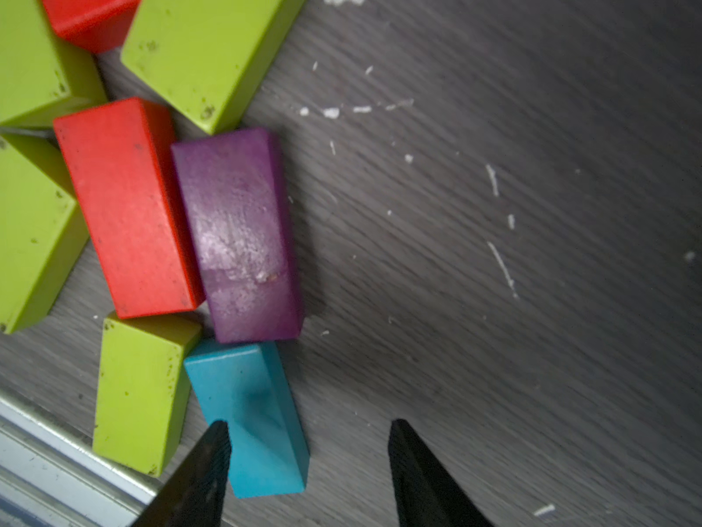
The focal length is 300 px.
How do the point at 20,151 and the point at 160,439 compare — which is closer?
the point at 20,151

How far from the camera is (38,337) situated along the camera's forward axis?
11.0cm

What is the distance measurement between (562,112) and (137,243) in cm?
12.7

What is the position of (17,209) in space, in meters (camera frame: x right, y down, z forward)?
(-0.107, -0.016, 0.081)

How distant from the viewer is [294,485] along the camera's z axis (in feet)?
0.354

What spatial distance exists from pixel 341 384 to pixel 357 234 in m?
0.054

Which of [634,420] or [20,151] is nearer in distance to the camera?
[20,151]

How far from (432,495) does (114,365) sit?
107mm

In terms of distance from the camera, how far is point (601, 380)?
10.9 centimetres

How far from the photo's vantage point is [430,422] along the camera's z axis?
4.54 inches

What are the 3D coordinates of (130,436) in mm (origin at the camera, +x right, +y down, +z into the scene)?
(-86, 63, 104)

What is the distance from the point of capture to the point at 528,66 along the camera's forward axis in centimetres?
8.6

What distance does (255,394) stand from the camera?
0.322 ft

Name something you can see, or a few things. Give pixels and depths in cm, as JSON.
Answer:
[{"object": "red block", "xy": [127, 205], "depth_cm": 8.0}, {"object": "teal block", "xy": [248, 410], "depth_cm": 10.0}, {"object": "purple block", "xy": [241, 237], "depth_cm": 8.4}]

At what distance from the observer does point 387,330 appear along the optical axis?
0.106 meters

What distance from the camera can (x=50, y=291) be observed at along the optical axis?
97 mm

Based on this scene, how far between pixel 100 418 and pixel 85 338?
0.104 ft
